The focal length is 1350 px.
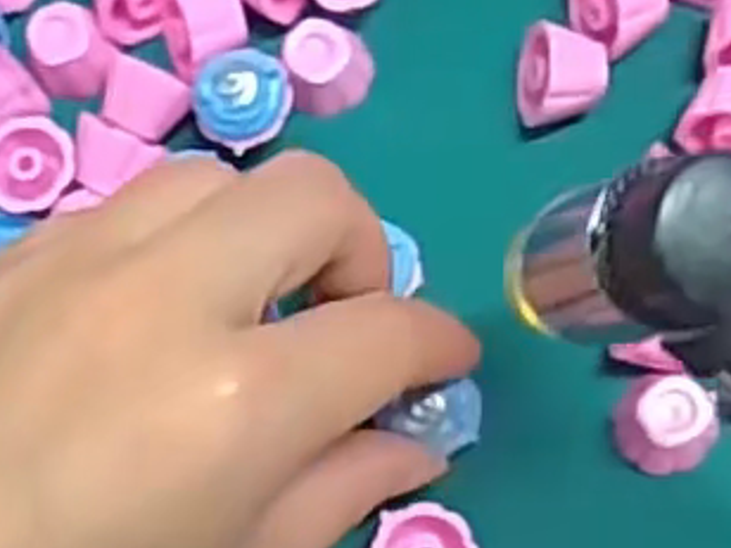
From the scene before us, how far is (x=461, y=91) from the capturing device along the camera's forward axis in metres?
0.297

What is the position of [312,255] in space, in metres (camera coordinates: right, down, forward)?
(-0.009, -0.003, 0.216)

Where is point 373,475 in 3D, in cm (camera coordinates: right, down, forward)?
(0.1, 3.6, 24.2)

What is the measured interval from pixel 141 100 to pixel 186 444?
0.386 feet

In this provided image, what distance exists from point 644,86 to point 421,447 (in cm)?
9.7

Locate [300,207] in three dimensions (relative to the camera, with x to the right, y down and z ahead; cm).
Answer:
(-1.1, -1.0, 21.5)

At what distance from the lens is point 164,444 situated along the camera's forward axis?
0.187 m

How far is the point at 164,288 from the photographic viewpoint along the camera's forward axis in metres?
0.194

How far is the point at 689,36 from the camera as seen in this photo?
29.3cm

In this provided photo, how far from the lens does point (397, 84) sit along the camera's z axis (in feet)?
0.977

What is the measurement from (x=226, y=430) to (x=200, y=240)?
30mm

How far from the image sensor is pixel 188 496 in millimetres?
189

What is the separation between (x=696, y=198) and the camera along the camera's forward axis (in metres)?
0.174

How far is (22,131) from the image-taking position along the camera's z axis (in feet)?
0.942

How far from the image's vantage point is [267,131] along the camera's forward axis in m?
0.282
